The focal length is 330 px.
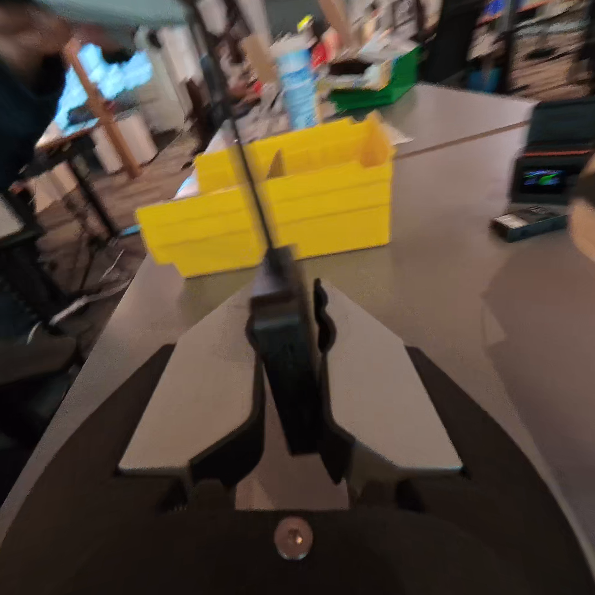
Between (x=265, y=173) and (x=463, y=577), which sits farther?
(x=265, y=173)

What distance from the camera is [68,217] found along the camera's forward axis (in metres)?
3.58

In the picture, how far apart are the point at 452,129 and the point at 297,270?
2.326 feet

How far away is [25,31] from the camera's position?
20.6cm

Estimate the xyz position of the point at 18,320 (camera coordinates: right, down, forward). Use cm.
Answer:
(-160.0, 13.5, 184.7)

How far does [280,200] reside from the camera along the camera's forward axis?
0.35 meters

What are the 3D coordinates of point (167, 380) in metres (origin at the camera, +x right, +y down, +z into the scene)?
(-0.033, 0.021, 0.081)

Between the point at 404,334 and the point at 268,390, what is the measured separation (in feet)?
0.39

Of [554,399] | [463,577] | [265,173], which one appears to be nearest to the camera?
[463,577]

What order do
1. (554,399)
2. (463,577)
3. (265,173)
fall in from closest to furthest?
1. (463,577)
2. (554,399)
3. (265,173)

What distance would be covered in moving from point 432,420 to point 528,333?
0.22 m

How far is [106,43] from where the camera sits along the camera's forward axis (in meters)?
0.20

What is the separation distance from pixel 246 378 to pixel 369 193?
11.79 inches

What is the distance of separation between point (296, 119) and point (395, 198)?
52.5 centimetres

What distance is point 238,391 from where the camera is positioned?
0.08 metres

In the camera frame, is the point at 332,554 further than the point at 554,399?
No

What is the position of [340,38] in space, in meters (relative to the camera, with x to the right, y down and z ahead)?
(0.172, -1.059, 1.406)

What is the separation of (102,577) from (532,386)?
0.24 meters

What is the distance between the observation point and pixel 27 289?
1.65m

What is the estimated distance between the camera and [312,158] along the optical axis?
510 mm

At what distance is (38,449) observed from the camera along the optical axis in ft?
0.84

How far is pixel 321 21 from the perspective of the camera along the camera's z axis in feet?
15.84
